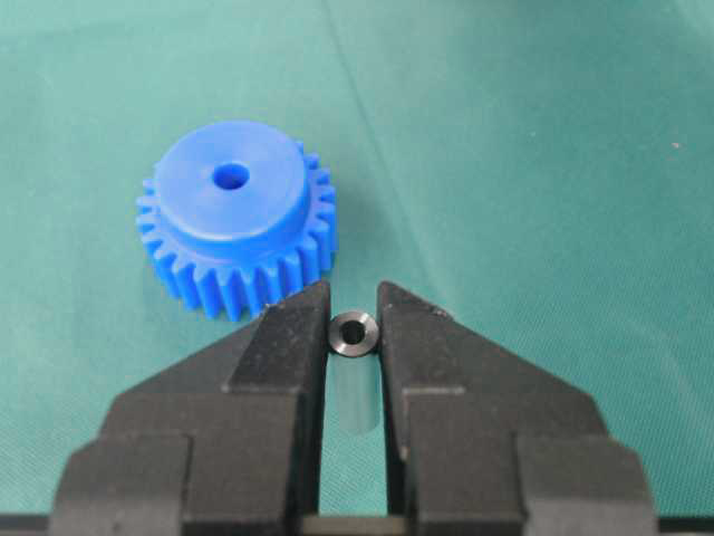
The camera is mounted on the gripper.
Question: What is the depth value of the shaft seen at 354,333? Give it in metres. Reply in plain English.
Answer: The estimated depth of the shaft seen at 354,333 from the camera is 0.153 metres.

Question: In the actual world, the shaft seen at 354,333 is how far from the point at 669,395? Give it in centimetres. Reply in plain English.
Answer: From the shaft seen at 354,333 to the point at 669,395 it is 17.4 centimetres.

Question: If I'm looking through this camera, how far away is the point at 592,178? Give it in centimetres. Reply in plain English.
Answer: In camera coordinates, the point at 592,178 has a depth of 33.3 centimetres.

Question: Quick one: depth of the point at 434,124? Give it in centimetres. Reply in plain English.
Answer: Looking through the camera, the point at 434,124 is about 35.1 centimetres away.

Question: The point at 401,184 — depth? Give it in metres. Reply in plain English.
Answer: From where the picture was taken, the point at 401,184 is about 0.330 metres away.

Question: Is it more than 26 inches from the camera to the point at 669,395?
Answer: No

